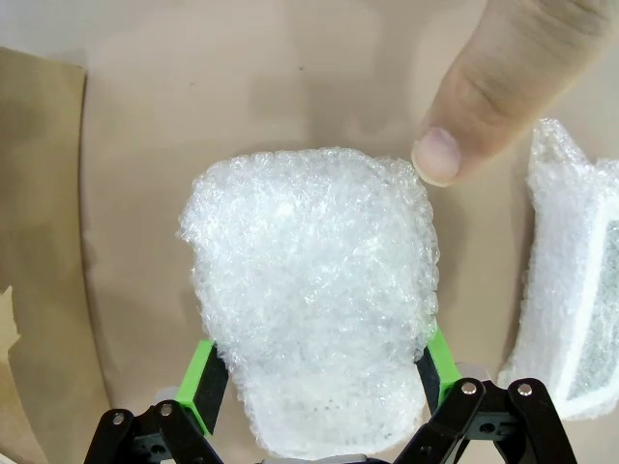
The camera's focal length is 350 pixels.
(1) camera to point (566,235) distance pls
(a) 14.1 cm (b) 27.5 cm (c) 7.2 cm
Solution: a
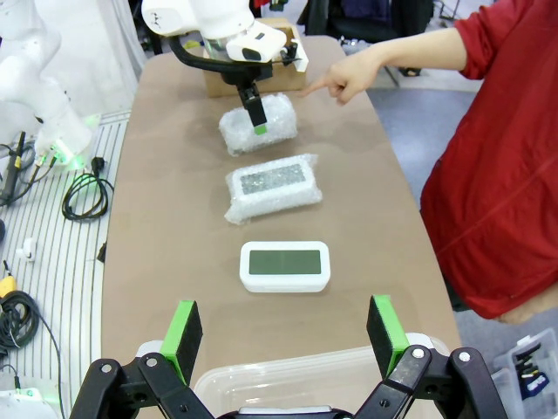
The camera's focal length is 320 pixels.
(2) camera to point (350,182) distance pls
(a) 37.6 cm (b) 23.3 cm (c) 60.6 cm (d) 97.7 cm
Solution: c
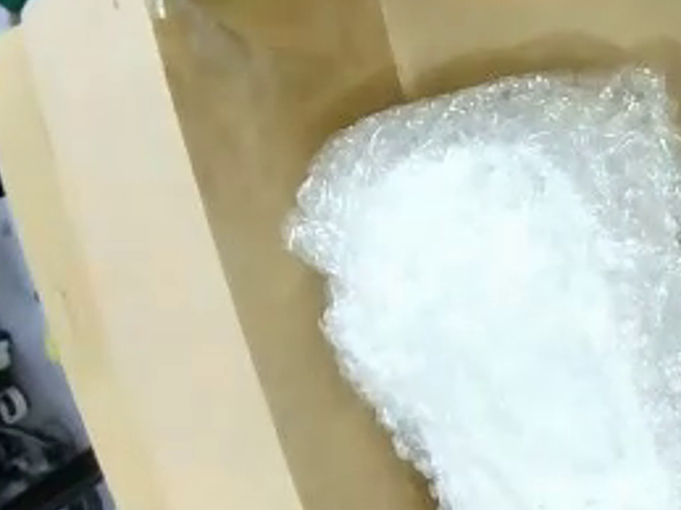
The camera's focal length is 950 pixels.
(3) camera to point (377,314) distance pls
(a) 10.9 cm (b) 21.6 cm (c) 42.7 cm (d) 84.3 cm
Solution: b
